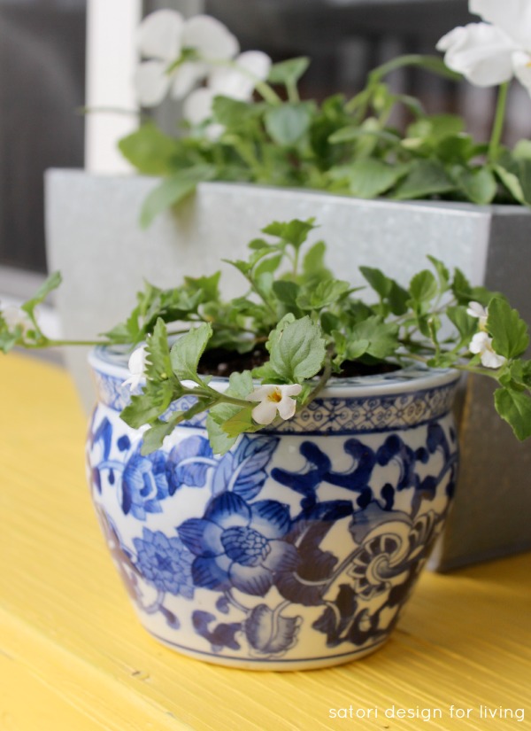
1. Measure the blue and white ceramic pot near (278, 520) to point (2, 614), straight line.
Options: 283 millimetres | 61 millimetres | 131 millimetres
131 millimetres
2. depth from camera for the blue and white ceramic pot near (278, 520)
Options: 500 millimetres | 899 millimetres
500 millimetres
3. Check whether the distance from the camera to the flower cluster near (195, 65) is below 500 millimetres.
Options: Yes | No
No
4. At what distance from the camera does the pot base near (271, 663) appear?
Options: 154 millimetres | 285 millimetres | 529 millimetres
529 millimetres
